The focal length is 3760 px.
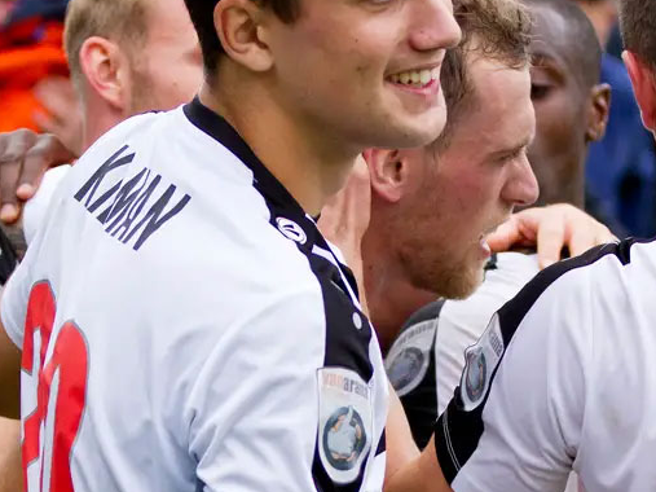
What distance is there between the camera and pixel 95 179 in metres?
4.94

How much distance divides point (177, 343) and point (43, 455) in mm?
489

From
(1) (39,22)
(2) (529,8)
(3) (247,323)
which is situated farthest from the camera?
(1) (39,22)

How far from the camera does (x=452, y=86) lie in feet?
22.5

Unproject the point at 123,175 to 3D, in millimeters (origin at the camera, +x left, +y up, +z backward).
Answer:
(263, 91, -4843)

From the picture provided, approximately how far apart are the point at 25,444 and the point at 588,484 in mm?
782

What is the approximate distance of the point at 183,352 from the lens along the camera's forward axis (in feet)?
14.2

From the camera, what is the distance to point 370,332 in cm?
446

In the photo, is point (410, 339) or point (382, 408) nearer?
point (382, 408)

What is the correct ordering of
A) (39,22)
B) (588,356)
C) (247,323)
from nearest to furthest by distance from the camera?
(247,323) → (588,356) → (39,22)

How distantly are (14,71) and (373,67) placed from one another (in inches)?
249

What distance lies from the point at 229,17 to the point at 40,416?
56 cm

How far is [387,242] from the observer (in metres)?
6.89

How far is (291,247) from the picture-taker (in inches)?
174

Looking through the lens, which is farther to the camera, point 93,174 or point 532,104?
point 532,104

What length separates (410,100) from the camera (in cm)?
479

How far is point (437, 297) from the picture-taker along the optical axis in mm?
6940

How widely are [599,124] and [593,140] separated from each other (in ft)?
0.17

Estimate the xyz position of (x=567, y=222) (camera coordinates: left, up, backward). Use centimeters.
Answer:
(-44, 4, -686)

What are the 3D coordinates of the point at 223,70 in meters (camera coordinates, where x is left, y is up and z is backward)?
(0.13, 0.22, -4.82)

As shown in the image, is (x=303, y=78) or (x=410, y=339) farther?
(x=410, y=339)

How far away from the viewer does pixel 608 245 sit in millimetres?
5304

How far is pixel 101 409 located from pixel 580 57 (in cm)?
399
